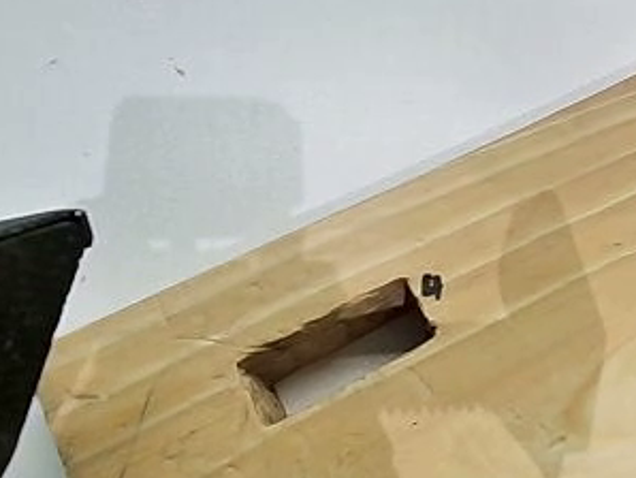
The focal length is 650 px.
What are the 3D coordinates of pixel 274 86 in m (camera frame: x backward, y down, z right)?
(-0.168, -0.040, -0.011)

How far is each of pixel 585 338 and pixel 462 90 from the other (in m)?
0.073

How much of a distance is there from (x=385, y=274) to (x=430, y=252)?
0.42 inches

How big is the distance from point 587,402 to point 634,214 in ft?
0.141

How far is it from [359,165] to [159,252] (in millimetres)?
52

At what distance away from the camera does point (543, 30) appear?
17.5 cm

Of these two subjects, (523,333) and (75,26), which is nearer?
(523,333)

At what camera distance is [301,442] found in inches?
4.95

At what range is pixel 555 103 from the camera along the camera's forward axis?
169mm

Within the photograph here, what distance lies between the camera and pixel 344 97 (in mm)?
167

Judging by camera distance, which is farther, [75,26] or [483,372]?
[75,26]

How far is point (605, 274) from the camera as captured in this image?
0.135m

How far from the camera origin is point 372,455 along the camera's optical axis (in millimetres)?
125

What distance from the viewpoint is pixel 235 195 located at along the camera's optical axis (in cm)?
16.0

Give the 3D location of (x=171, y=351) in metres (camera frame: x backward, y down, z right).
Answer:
(-0.131, 0.021, -0.028)

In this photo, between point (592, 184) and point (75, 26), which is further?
point (75, 26)

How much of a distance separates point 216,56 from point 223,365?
84mm

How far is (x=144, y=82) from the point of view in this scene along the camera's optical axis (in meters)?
0.169

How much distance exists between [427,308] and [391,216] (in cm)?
2.1

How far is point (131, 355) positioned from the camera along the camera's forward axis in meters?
0.131

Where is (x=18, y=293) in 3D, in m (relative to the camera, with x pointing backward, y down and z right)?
(-0.086, 0.007, -0.037)
